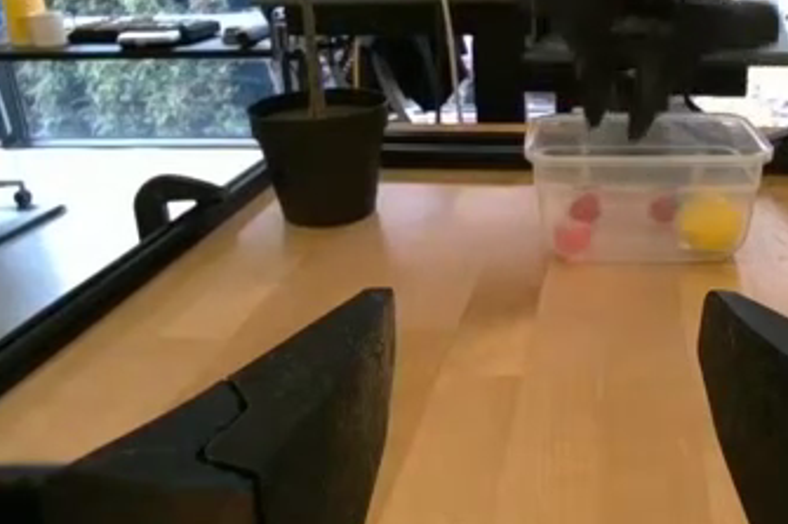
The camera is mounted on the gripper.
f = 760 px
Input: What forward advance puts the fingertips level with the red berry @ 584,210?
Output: 40.7 centimetres.
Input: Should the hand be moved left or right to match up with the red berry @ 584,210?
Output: Right.
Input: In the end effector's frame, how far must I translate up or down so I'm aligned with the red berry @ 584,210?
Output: Down 14.3 centimetres.
